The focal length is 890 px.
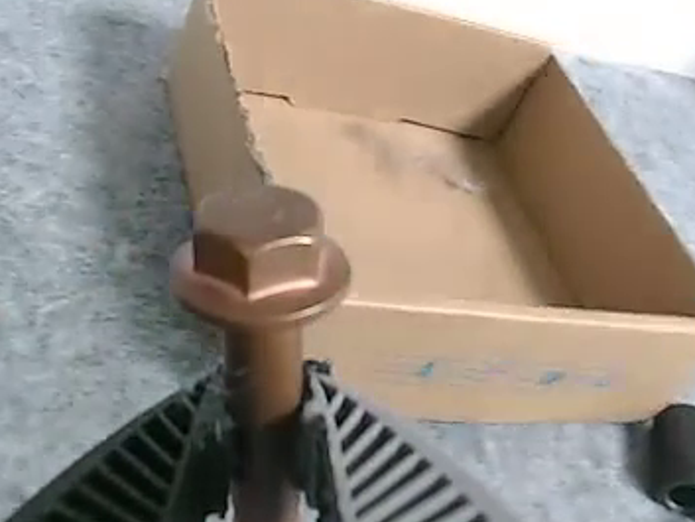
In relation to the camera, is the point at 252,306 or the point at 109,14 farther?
the point at 109,14

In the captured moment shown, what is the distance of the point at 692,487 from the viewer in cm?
28.8

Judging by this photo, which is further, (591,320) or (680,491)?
(680,491)

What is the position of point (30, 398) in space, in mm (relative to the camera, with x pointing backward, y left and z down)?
(-215, 78, 34)

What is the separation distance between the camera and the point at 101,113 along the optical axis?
12.00 inches

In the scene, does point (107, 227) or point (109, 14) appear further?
point (109, 14)

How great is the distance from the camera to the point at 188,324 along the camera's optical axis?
255 mm

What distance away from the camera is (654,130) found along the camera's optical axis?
1.682 ft

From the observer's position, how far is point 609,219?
335 millimetres

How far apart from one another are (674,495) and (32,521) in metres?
0.245

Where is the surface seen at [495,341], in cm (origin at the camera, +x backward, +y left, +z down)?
(-24.2, -4.0, 2.2)

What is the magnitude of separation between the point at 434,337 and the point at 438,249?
104 millimetres

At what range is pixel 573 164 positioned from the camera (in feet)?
1.168

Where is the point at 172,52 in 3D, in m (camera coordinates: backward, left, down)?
(-0.352, 0.070, -0.083)

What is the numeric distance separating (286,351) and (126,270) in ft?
0.535

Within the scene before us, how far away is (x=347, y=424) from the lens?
10.8cm

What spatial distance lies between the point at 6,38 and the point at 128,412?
0.160m

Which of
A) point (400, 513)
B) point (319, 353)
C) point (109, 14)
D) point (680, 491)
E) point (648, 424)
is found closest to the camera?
point (400, 513)

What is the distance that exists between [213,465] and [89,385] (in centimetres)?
12.4

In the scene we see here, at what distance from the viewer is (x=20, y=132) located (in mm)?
280

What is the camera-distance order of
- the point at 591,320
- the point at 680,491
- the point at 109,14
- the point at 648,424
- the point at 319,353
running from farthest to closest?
the point at 109,14
the point at 648,424
the point at 680,491
the point at 591,320
the point at 319,353

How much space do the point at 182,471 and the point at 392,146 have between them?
0.904ft

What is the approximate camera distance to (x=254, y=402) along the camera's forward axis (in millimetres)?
111
